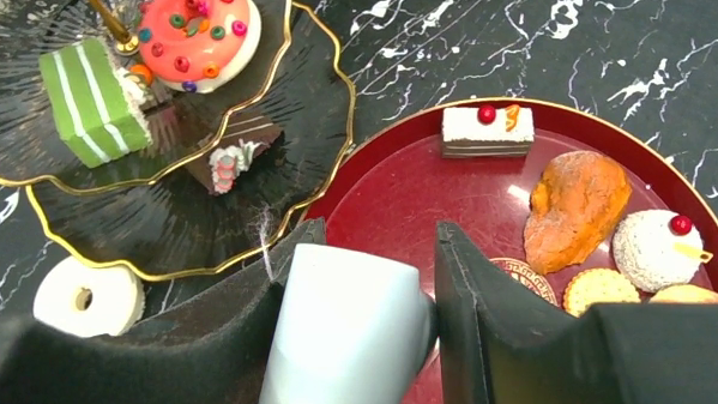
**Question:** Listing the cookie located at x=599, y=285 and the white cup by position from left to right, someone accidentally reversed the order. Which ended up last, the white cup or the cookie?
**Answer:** the white cup

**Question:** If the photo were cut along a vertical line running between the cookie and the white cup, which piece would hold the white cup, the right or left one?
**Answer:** left

